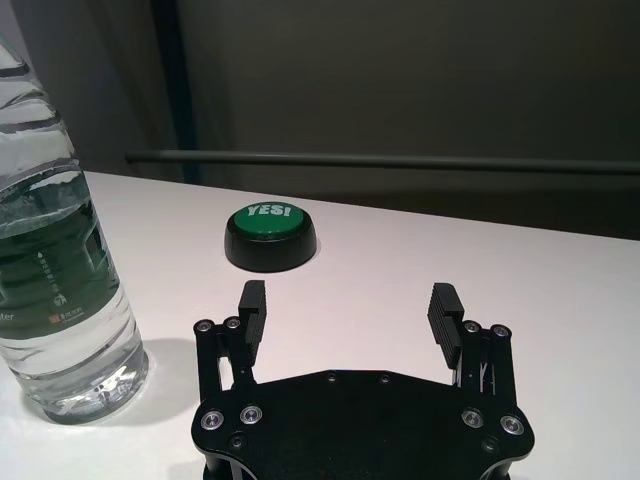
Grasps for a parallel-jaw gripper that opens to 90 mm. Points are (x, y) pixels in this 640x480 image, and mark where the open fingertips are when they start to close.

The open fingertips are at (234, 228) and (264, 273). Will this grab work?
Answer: Yes

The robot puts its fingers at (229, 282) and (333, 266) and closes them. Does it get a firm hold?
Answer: No

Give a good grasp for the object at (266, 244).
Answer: [[224, 255], [319, 240]]

